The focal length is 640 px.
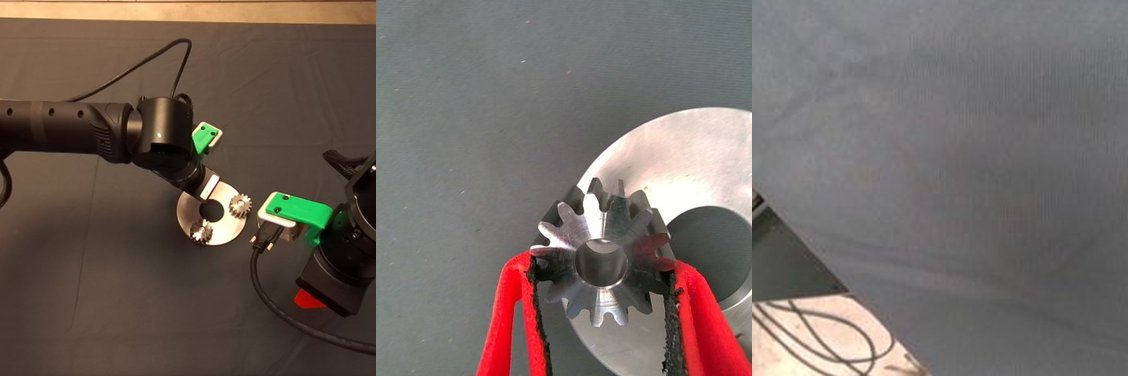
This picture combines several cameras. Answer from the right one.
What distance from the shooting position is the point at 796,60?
24.1cm

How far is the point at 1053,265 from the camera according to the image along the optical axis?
258mm

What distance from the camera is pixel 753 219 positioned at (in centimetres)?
92.0

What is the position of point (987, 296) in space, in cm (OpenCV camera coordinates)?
(2.0, 4.7, 26.8)

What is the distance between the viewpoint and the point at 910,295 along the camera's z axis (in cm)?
27.3

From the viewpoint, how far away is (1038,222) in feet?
0.825

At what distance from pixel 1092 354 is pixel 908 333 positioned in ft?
0.268

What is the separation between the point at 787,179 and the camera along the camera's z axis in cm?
26.1

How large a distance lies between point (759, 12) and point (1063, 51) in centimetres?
11.0

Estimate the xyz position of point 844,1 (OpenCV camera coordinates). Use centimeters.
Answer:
(-3.3, -6.5, 23.1)

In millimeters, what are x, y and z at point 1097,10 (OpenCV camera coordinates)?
(53, -59, 220)

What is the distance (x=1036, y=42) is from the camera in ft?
0.743

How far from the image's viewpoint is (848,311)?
1427 mm

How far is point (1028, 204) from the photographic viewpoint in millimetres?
250
